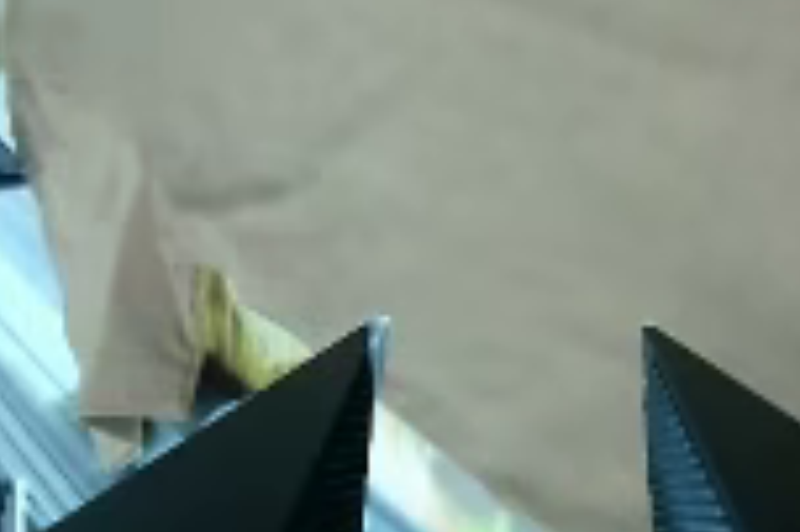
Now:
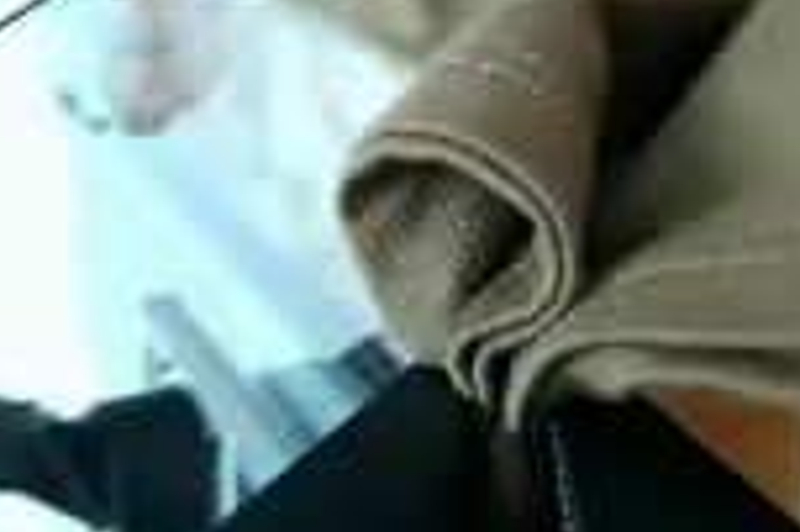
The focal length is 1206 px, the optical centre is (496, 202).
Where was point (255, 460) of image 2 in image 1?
[50, 501]
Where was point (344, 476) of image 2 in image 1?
on the gripper
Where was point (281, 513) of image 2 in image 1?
on the gripper
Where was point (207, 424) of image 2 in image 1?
out of view
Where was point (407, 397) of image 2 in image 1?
on the gripper
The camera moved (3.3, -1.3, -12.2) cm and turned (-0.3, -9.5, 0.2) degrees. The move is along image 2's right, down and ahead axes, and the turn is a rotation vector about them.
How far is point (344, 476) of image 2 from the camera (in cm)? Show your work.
Same point in image 1: it moves with the camera, so can't triangulate
Depth by eye ≈ 14.1 cm
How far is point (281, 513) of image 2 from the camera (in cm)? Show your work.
Same point in image 1: it moves with the camera, so can't triangulate
Depth by eye ≈ 13.2 cm
